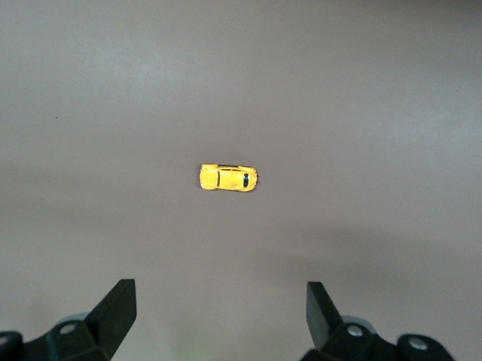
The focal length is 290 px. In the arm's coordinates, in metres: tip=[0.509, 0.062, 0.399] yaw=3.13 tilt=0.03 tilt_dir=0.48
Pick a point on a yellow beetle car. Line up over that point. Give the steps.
Yellow beetle car: at (239, 178)
Going straight down, the gripper lands at: (241, 187)
Offset right in the picture ≈ -0.001 m
Offset up in the picture ≈ 0.017 m
Picture right, in the arm's axes = (cos(yaw), sin(yaw)) = (cos(3.13), sin(3.13)) = (-1.000, 0.012)
Picture up, in the arm's axes = (-sin(yaw), cos(yaw)) = (-0.012, -1.000)
Move = offset right × picture right + offset up × picture up = -0.001 × (-1.000, 0.012) + 0.017 × (-0.012, -1.000) = (0.001, -0.017) m
New position = tip + move = (0.509, 0.062) + (0.001, -0.017) = (0.510, 0.045) m
Length of the move = √(0.001² + (-0.017)²) = 0.017 m
Lined up already (within 0.02 m)? 0.017 < 0.02, so yes
